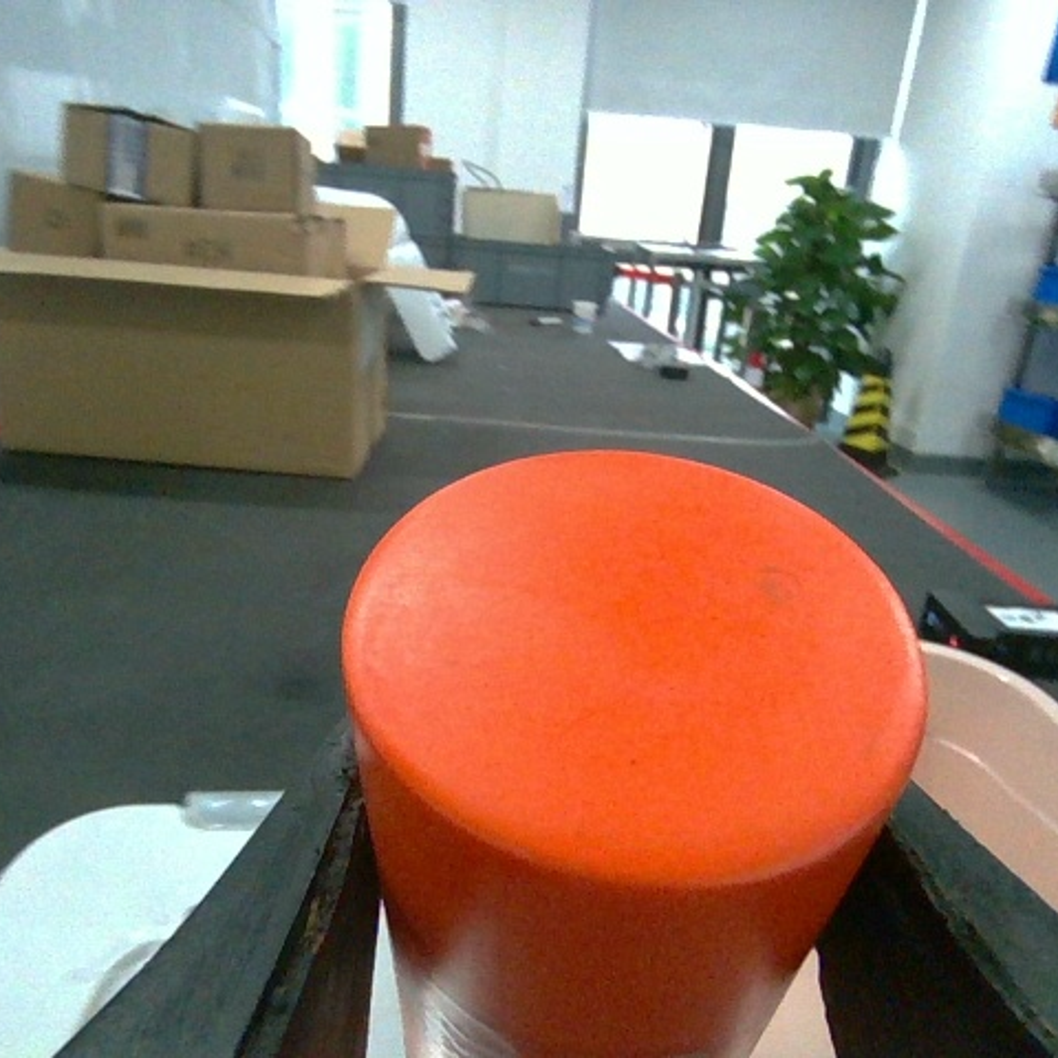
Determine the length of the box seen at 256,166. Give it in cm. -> I'd put the box seen at 256,166 at 13.5 cm.
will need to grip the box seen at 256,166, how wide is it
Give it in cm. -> It's about 9.6 cm across.
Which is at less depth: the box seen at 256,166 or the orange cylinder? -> The orange cylinder, I think.
